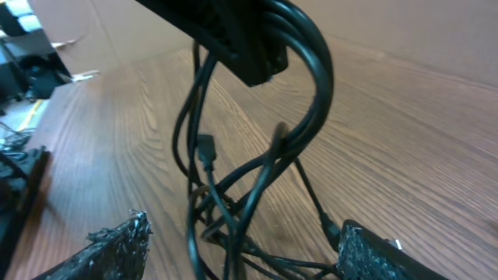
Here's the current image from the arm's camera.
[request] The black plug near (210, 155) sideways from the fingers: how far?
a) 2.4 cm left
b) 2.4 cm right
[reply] a
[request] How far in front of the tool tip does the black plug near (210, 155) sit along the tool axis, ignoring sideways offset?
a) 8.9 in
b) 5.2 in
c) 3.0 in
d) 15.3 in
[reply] c
